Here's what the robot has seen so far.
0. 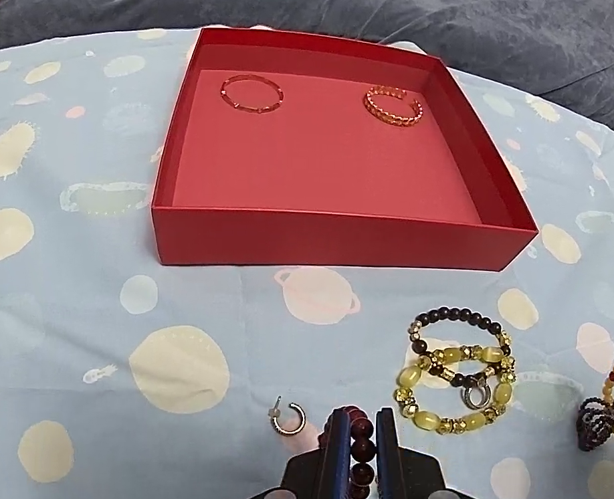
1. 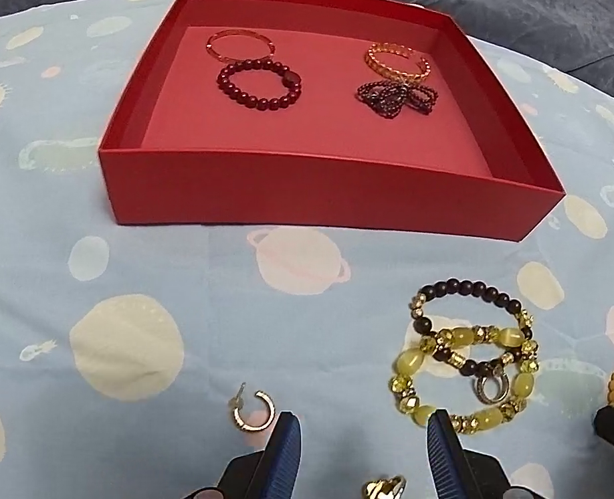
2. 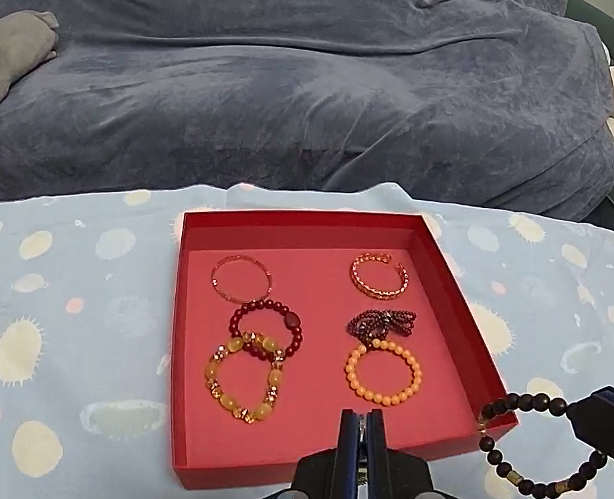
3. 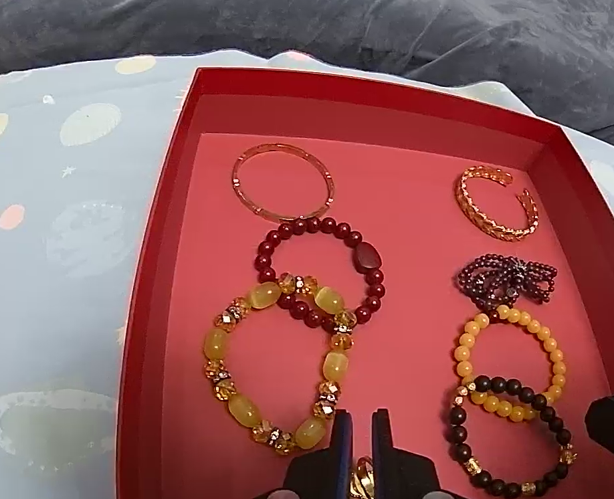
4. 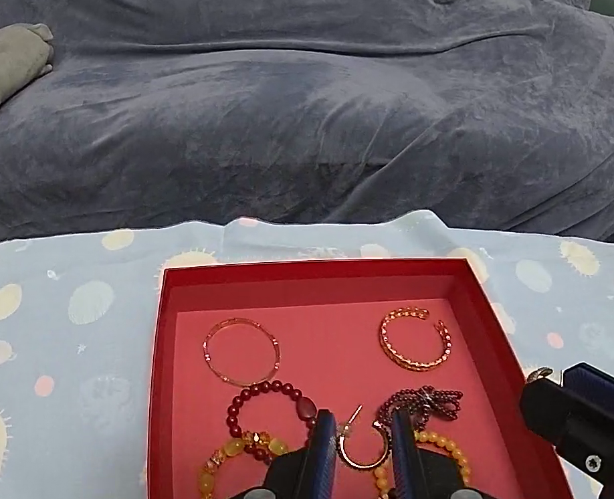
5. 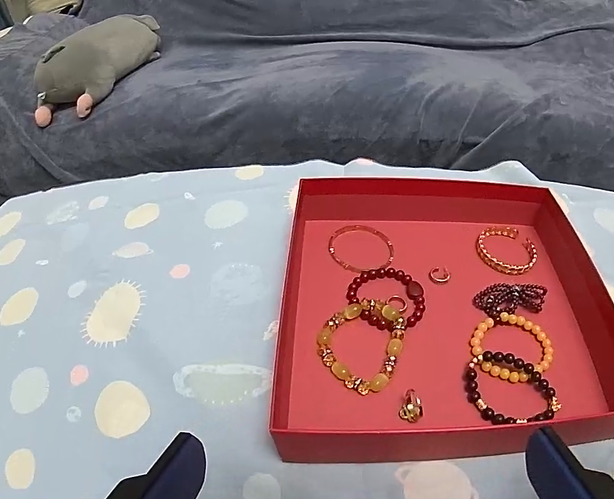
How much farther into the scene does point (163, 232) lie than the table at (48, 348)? Close to 103 mm.
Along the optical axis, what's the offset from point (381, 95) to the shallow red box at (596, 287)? Roughly -569 mm.
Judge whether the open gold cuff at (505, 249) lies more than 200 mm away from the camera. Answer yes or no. Yes
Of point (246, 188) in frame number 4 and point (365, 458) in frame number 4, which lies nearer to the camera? Point (365, 458) in frame number 4.
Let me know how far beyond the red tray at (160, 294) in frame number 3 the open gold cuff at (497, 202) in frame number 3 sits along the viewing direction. By about 90 mm.
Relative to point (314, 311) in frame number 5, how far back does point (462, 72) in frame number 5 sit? Looks like 560 mm.
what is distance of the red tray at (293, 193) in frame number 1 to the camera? Looks like 195 mm.
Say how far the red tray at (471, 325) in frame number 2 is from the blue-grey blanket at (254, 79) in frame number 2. Estimated: 779 mm.
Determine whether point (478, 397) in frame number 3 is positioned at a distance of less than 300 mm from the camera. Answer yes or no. Yes
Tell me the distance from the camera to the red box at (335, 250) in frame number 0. Close to 249 mm.
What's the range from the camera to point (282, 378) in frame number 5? Maybe 241 mm.
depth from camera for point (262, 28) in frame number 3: Estimated at 645 mm.
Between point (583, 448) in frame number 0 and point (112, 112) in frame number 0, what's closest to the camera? Point (583, 448) in frame number 0 is closest.
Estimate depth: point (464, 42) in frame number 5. Somewhere near 1039 mm.
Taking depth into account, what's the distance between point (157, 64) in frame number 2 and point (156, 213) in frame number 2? I'd say 706 mm.
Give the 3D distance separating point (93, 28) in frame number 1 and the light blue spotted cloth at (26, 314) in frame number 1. The distance is about 309 mm.
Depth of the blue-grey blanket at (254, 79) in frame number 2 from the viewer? Its depth is about 894 mm.
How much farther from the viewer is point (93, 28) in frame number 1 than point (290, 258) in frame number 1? Just about 123 mm.
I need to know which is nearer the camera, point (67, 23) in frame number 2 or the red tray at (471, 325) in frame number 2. The red tray at (471, 325) in frame number 2 is nearer the lens.
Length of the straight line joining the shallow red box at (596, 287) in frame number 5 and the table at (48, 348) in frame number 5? I'd say 467 mm.
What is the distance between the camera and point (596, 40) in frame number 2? Around 1131 mm.
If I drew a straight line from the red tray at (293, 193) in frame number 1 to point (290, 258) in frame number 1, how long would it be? It comes to 33 mm.
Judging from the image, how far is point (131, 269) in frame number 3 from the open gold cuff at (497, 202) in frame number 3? 224 mm or so.
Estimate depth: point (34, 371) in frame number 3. Around 151 mm.
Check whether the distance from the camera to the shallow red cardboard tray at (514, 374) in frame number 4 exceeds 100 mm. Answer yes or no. Yes
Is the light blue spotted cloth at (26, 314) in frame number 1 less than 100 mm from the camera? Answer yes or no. No
